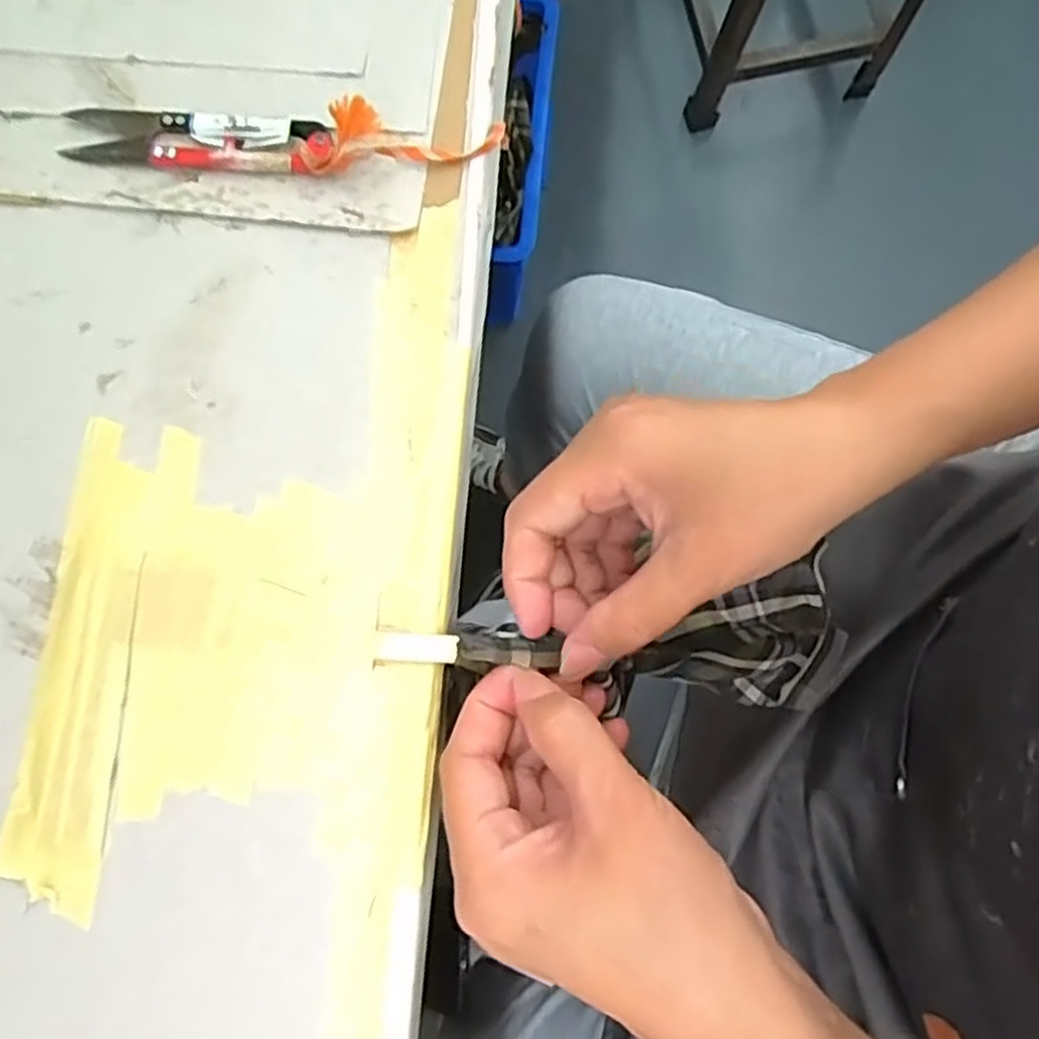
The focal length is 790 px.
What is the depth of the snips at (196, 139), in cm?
30.1
